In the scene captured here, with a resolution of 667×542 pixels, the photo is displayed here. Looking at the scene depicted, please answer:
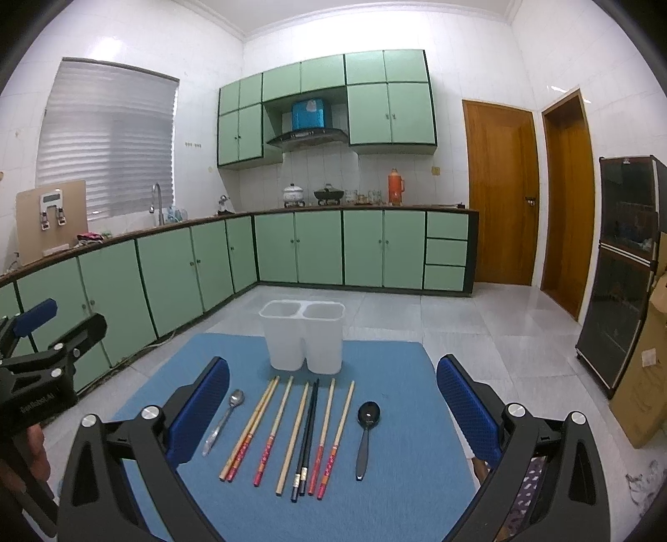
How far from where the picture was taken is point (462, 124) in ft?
6.918

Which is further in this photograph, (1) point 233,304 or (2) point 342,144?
(2) point 342,144

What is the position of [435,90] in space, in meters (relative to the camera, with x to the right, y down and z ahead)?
(1.116, -2.122, 2.050)

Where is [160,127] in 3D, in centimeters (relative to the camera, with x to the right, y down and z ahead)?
(-164.0, -147.6, 166.9)

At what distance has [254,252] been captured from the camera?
102.33 inches

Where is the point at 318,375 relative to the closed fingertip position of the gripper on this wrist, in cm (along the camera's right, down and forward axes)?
(-3.1, 13.9, 34.3)

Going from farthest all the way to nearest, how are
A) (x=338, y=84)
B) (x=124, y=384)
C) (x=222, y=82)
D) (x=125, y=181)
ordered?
1. (x=222, y=82)
2. (x=338, y=84)
3. (x=125, y=181)
4. (x=124, y=384)

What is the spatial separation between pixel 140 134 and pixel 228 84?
4.444 feet

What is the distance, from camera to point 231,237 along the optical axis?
2.217 meters

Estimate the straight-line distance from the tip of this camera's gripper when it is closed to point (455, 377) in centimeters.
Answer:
6.1

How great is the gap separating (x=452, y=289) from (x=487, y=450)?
2329mm

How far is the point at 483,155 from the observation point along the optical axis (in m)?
2.155

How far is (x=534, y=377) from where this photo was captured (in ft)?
3.303

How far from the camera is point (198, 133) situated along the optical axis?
7.078 feet

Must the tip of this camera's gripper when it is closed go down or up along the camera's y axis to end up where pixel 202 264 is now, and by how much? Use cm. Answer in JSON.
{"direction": "up", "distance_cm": 18.6}

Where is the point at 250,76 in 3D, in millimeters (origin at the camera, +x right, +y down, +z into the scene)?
(-943, -2358, 2090)

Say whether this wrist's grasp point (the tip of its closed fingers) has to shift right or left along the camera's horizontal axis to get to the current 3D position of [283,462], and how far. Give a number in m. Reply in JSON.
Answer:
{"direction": "left", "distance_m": 0.069}

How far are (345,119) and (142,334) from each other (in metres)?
2.793

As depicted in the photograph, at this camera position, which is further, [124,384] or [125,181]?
[125,181]

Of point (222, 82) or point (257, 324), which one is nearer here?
point (257, 324)

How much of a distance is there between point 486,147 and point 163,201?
331.0 centimetres

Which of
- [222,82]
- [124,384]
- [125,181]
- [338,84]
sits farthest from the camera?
[222,82]

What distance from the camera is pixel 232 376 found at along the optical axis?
46.3cm

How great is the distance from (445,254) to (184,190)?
257.9 centimetres

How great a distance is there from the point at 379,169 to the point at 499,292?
1.807 meters

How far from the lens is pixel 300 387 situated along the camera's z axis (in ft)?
1.435

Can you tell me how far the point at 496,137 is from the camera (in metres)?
2.036
